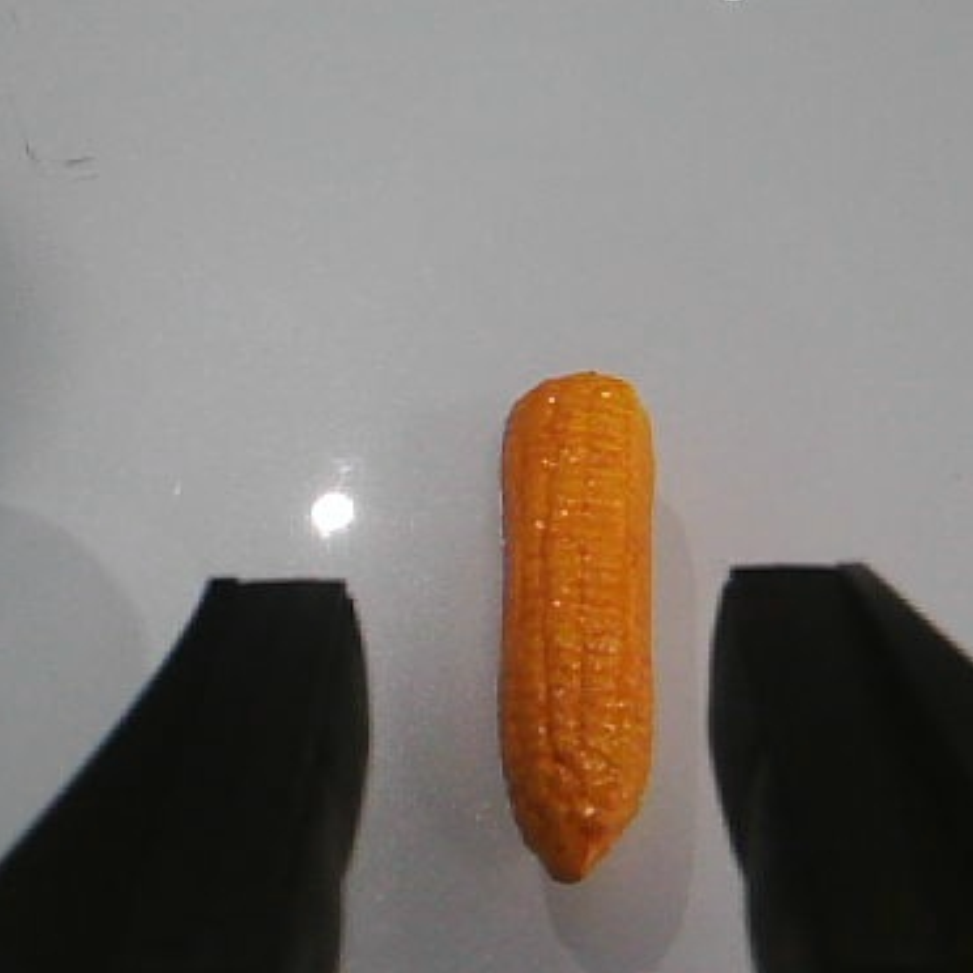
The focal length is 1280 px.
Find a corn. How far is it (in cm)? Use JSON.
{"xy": [579, 438], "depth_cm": 35.3}
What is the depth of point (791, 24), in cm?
52.7
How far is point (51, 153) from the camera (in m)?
0.511
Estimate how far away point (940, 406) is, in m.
0.405
